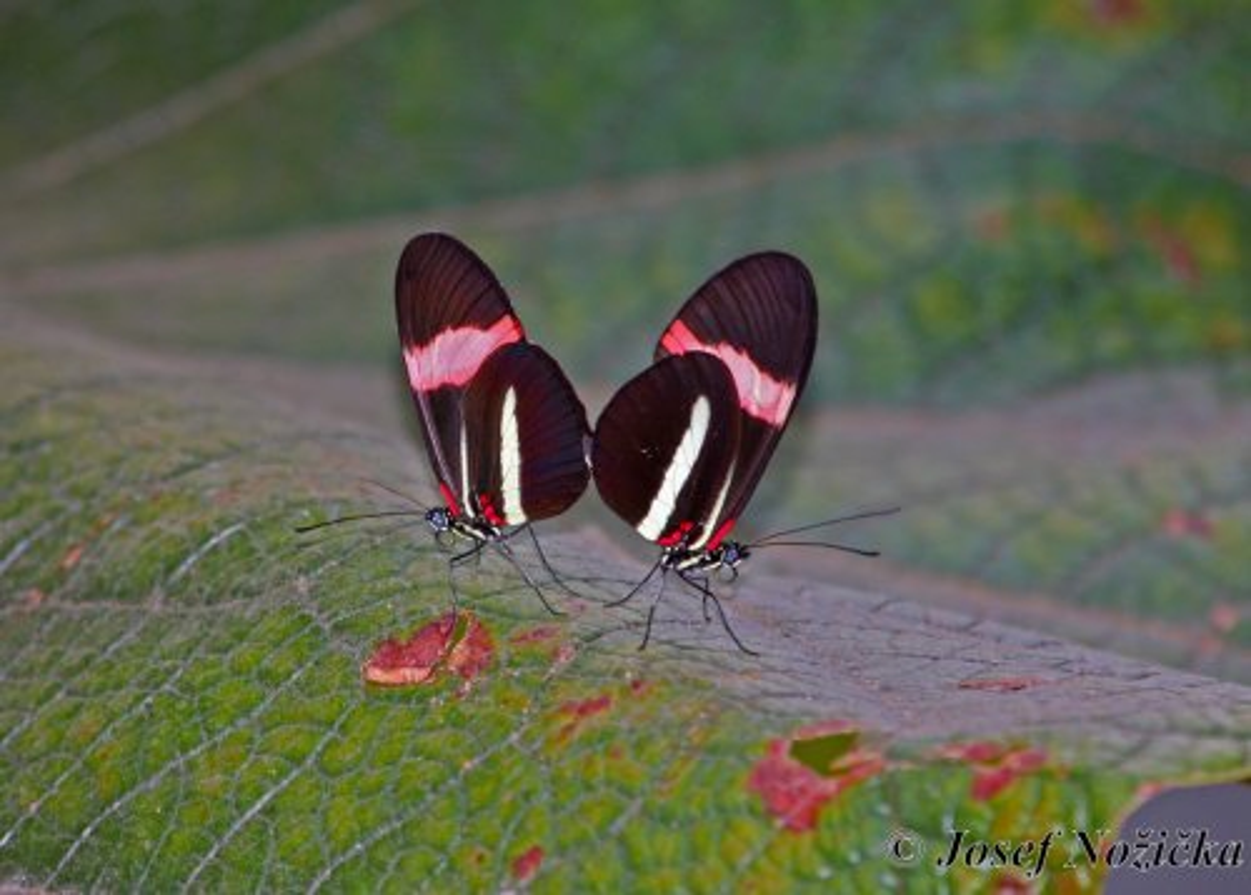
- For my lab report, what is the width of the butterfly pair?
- approx. 44 mm
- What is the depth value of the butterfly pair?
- approx. 300 mm
